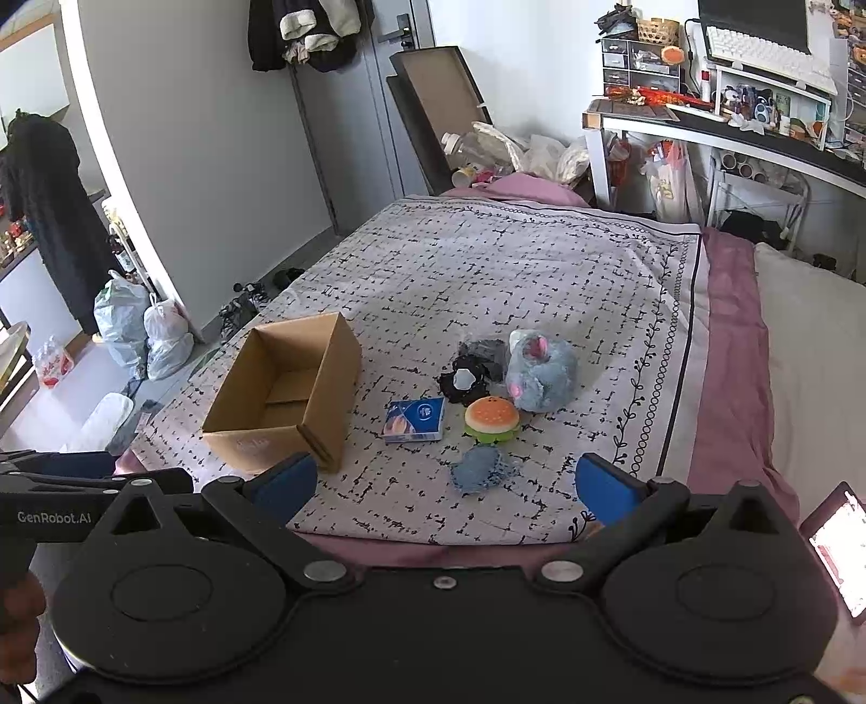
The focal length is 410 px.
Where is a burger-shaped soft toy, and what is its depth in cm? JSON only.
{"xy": [491, 419], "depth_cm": 42.4}
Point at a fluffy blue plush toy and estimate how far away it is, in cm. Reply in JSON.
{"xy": [542, 367], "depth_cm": 42.9}
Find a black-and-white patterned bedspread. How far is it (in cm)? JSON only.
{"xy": [434, 272], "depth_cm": 72.4}
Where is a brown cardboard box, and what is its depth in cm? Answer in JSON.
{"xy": [284, 399], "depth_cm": 55.0}
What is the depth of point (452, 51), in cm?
107.1
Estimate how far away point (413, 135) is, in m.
1.01
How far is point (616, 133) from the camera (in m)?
1.00
